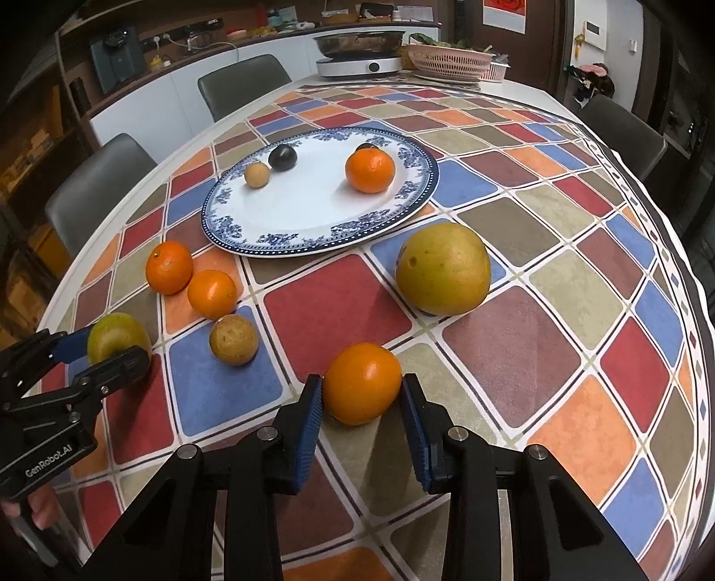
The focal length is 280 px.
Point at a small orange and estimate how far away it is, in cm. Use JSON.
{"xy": [362, 383], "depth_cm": 10.4}
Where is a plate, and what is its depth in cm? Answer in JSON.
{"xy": [312, 244], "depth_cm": 16.9}
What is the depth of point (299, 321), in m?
0.15
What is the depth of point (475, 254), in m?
0.12
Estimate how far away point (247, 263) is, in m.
0.18
